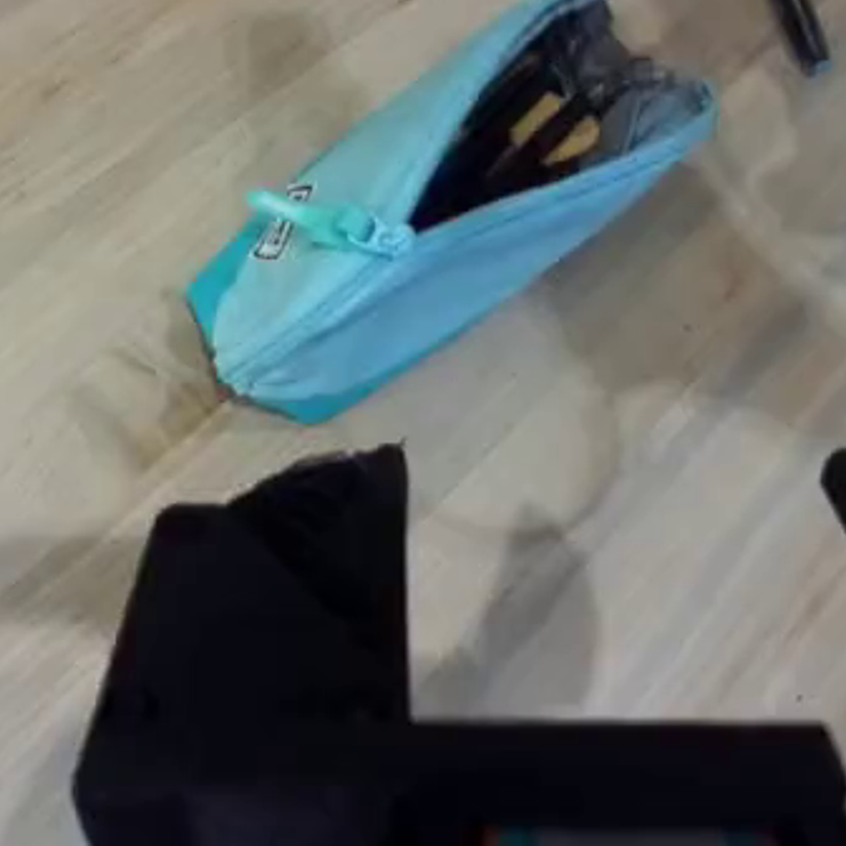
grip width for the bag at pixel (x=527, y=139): 0.090m
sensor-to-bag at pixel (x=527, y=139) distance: 0.403m
